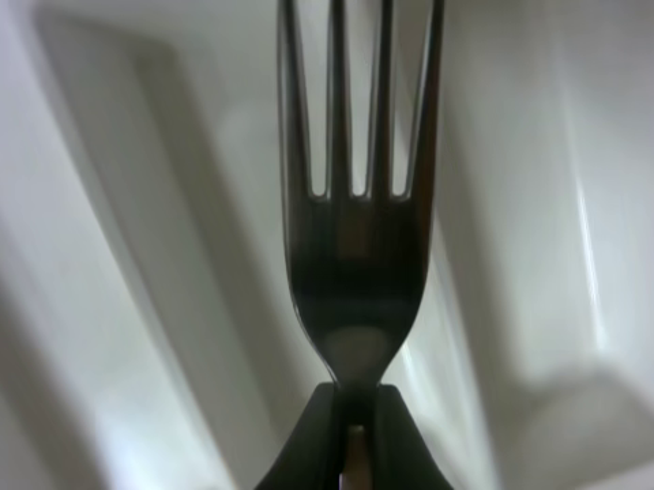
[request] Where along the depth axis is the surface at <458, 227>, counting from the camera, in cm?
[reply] 20.8 cm
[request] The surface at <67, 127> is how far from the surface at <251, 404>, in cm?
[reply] 14.5 cm
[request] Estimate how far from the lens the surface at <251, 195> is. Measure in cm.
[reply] 19.6 cm
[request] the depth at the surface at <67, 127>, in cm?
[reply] 18.3 cm
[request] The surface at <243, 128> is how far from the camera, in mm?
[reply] 189 mm
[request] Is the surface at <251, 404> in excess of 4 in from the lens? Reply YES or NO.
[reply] YES
